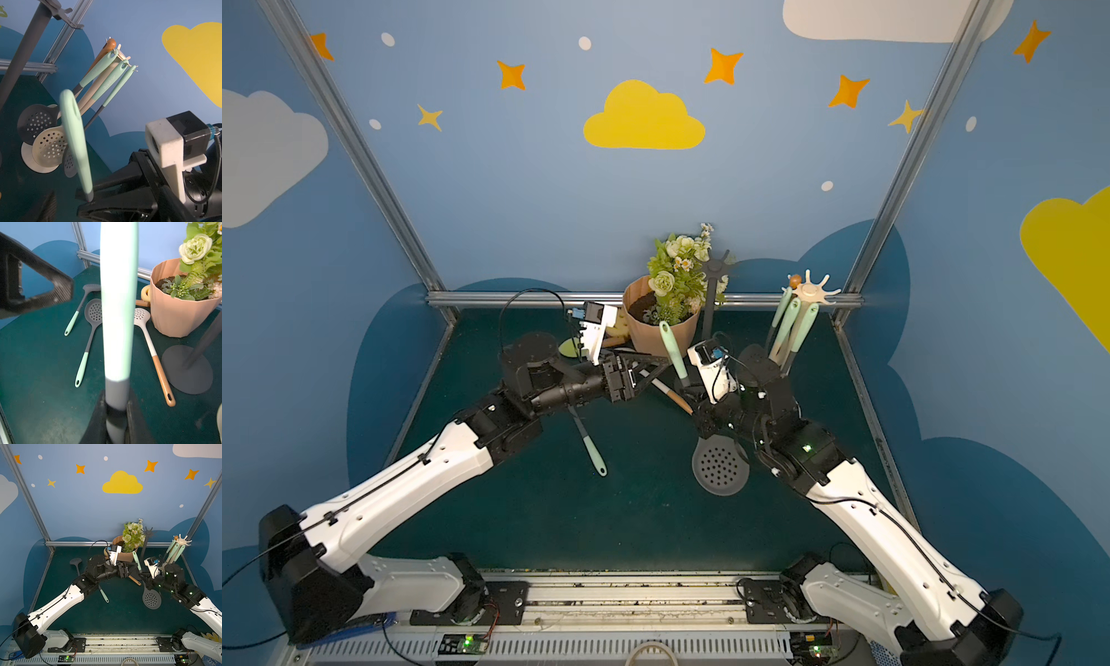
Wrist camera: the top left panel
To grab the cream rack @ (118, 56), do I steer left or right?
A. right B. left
A.
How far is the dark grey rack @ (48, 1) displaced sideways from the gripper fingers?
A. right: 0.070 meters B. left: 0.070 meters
B.
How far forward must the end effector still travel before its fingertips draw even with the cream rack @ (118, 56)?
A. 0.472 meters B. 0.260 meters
B.
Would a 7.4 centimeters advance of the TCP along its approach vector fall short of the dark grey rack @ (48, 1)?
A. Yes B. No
A.
